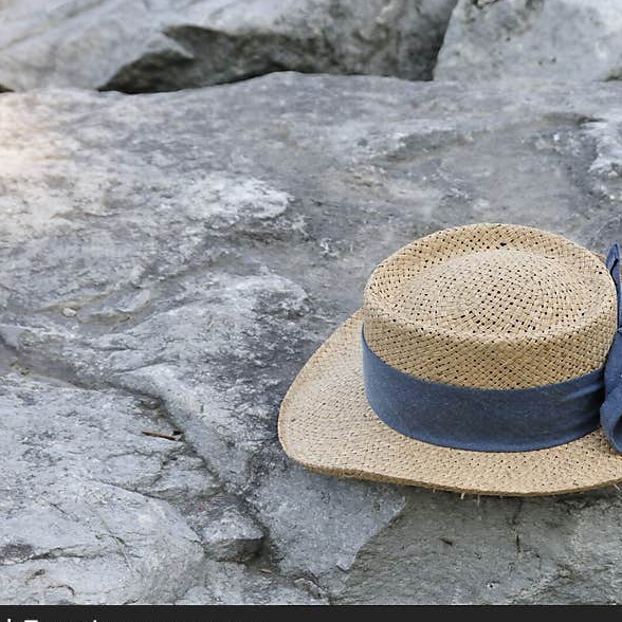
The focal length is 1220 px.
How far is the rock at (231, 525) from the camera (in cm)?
199.8
